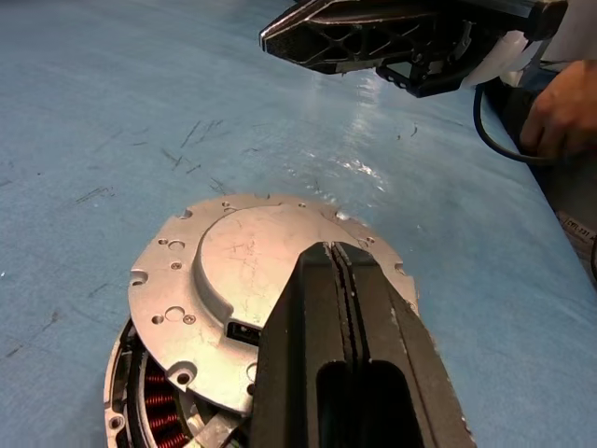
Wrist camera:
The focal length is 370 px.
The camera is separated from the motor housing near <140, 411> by 0.091m.
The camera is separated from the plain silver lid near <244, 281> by 0.101m.
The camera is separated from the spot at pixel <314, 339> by 0.063m.
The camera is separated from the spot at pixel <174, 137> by 0.244m.
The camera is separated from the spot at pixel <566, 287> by 0.211m.
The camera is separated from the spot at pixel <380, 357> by 0.060m.
